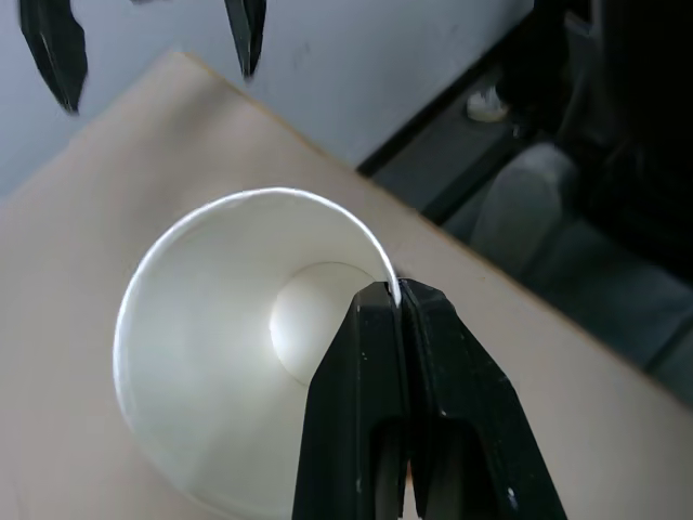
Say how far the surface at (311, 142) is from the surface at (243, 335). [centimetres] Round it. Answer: ~30 centimetres.
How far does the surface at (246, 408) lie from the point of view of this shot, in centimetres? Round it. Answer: ~13 centimetres.
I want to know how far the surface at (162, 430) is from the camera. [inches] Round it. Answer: ~4 inches.
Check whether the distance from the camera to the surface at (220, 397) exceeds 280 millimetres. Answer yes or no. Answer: No.
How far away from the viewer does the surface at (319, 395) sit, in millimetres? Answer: ~64 millimetres.
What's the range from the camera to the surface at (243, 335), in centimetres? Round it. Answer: ~15 centimetres.
